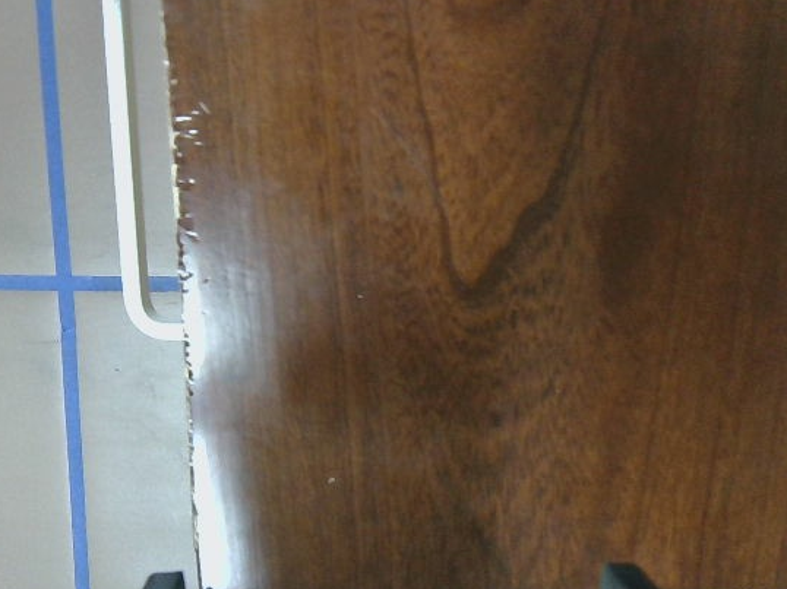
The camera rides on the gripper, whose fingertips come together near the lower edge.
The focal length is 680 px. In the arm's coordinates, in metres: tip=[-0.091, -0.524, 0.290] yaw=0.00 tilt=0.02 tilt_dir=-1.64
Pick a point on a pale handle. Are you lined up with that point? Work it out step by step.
Pale handle: pixel (125, 176)
Spot straight below the gripper: (372, 468)
Error right in the picture ~ -0.099 m
Error up in the picture ~ 0.111 m
Picture right, in the arm's axes = (cos(yaw), sin(yaw)) = (cos(0.00), sin(0.00)) = (1.000, 0.000)
Picture up, in the arm's axes = (-sin(yaw), cos(yaw)) = (0.000, 1.000)
Move = error right * picture right + error up * picture up = -0.099 * (1.000, 0.000) + 0.111 * (0.000, 1.000) = (-0.099, 0.111) m
New position = tip + move = (-0.091, -0.524) + (-0.099, 0.111) = (-0.190, -0.413) m
Distance to move = sqrt((-0.099)**2 + 0.111**2) = 0.149 m
Lined up (within 0.02 m)? 0.149 >= 0.02, so no
